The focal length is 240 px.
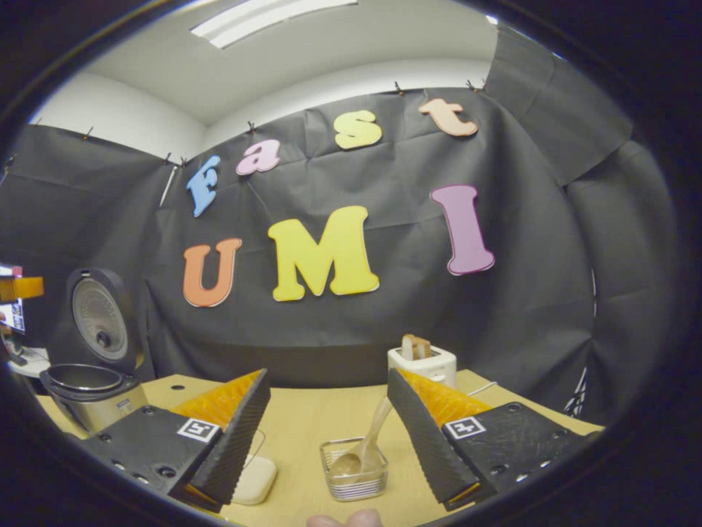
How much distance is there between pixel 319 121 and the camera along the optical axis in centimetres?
92.5

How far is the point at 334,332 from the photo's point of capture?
684 millimetres

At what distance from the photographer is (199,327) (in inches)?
31.40

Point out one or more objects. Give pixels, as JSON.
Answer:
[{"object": "chopstick holder", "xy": [355, 472]}, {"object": "wooden spoon", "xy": [370, 439]}]

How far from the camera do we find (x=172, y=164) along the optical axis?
3.905ft

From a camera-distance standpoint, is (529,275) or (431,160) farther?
(431,160)

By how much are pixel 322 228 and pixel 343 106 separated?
2.396 feet

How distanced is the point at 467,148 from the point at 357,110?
1.697 ft

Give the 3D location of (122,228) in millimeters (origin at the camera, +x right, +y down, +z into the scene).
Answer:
(-1181, -255, 816)

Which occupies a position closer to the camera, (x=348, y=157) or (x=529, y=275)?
(x=529, y=275)

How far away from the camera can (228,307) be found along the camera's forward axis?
797 millimetres

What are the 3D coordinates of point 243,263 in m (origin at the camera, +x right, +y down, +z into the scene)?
(-0.399, -0.009, 0.835)

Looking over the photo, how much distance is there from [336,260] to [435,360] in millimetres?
437

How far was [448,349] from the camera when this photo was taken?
0.627m

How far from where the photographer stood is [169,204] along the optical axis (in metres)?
1.065

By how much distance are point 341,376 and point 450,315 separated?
0.385 metres

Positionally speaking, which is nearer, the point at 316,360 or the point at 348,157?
the point at 316,360

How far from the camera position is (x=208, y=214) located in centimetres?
96.6
